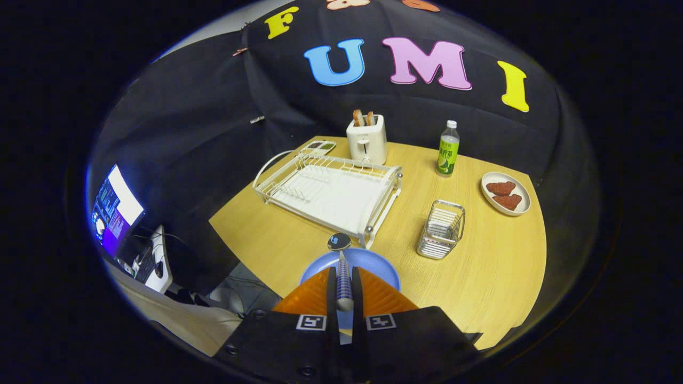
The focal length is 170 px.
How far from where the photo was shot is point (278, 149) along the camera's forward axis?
108.9 centimetres

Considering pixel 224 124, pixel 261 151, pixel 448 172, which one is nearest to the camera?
pixel 448 172

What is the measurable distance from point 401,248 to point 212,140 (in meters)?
1.059

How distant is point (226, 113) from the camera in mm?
708

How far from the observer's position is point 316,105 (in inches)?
31.46

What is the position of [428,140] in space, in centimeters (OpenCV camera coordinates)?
(37.3, -30.3, 68.7)

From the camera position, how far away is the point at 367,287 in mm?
104

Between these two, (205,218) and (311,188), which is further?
(205,218)

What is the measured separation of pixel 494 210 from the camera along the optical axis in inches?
14.09

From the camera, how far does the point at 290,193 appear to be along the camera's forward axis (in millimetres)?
558

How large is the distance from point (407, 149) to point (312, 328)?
0.754 m

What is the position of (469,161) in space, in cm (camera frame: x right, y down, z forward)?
(48.2, -16.6, 54.4)

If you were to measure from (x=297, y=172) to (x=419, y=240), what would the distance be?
0.514 m

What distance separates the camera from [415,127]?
67.0cm

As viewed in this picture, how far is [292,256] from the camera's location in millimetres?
379

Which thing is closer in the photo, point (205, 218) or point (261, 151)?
point (205, 218)

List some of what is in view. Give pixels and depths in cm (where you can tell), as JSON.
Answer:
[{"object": "dish rack", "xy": [331, 189], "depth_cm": 53.7}, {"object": "spoon", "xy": [342, 266]}, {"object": "blue plate", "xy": [373, 263], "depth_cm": 32.6}, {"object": "worktop", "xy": [496, 266]}]

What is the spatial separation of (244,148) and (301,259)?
2.993 feet
